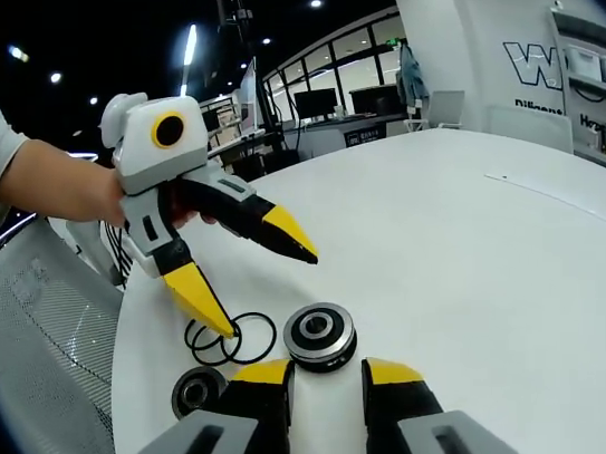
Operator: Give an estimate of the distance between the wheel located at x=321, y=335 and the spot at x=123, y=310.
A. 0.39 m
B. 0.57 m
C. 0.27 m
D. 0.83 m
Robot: C
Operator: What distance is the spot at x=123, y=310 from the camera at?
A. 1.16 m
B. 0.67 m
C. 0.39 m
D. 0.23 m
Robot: D
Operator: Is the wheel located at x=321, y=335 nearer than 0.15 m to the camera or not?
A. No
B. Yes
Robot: B
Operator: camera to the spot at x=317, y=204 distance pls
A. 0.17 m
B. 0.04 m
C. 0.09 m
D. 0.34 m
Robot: D
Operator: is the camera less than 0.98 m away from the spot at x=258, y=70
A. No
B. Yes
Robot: B
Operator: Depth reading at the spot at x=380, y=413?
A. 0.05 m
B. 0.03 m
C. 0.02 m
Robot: A
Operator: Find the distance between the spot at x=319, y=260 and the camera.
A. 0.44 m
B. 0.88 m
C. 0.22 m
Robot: C
